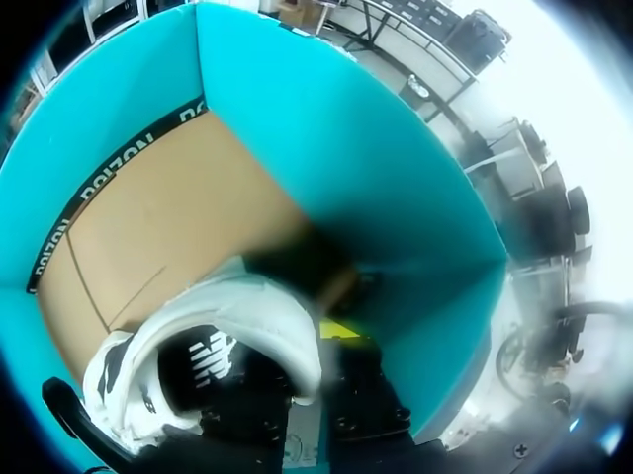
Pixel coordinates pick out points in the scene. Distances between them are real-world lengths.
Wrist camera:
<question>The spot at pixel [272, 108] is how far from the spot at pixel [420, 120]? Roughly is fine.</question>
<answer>roughly 4in</answer>
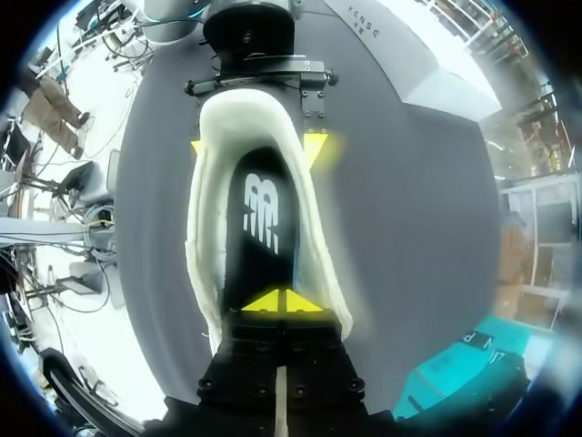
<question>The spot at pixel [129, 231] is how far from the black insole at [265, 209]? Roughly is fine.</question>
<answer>roughly 7in</answer>
